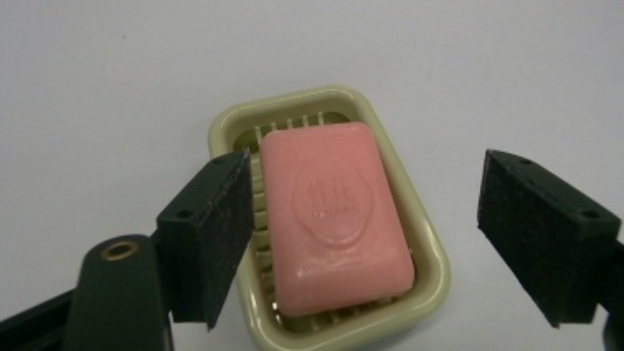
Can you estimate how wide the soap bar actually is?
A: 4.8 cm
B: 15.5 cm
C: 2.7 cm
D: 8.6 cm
A
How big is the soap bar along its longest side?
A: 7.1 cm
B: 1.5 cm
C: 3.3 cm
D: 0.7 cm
A
